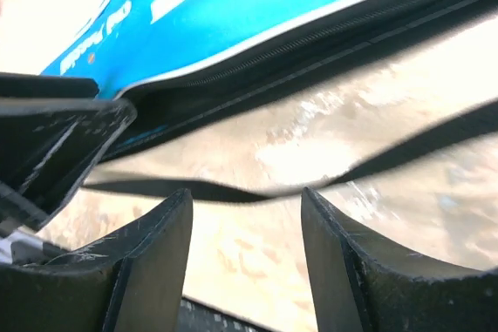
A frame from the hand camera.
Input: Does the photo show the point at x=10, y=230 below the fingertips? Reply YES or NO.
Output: YES.
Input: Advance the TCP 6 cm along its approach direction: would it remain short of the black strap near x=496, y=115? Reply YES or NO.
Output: NO
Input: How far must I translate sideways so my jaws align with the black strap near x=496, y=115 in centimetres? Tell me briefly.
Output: From here, 12.8 cm right.
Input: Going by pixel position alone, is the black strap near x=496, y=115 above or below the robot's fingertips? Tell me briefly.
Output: The black strap near x=496, y=115 appears above the robot's fingertips in the image.
